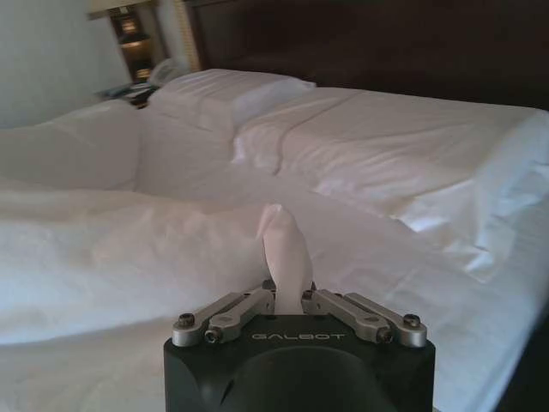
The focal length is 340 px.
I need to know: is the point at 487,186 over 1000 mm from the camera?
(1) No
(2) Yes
1
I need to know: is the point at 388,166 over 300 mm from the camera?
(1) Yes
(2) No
1
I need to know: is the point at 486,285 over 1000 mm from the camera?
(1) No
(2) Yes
1
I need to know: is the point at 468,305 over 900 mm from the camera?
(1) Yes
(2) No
2
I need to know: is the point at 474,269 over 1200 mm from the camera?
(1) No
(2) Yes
1
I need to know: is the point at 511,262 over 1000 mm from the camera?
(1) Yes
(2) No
2
